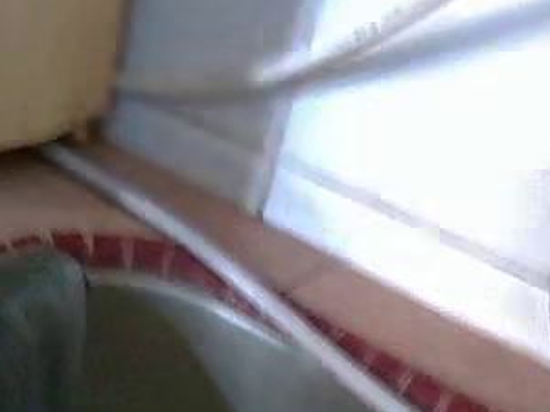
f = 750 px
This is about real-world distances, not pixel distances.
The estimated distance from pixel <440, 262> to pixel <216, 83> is 16.2 cm.
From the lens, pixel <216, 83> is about 42.6 cm away.
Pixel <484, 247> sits 37.0 cm from the camera.
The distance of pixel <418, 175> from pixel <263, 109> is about 9.6 cm.
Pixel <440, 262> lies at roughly 38.3 cm from the camera.
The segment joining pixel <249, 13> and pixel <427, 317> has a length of 19.1 cm.
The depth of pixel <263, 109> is 41.7 cm.
